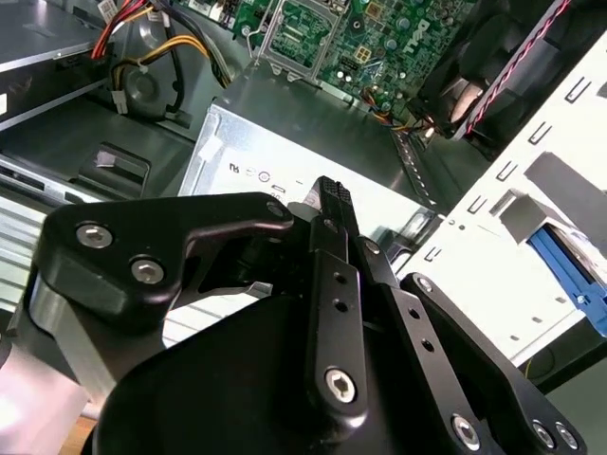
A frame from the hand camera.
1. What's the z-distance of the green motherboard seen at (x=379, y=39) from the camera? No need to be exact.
29 cm.
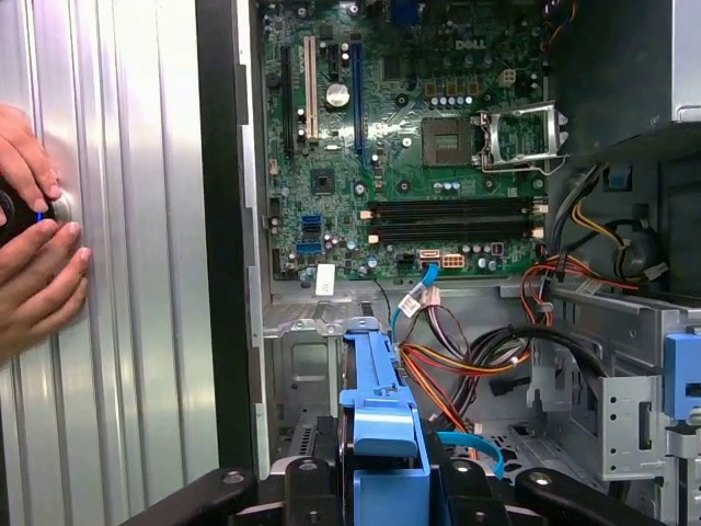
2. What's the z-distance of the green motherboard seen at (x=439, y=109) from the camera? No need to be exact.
38 cm.
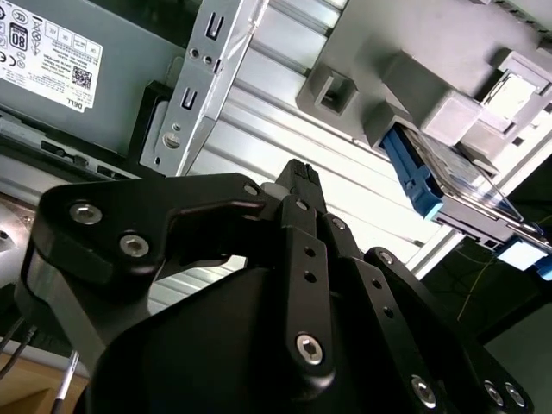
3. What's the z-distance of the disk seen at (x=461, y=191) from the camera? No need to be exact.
23 cm.
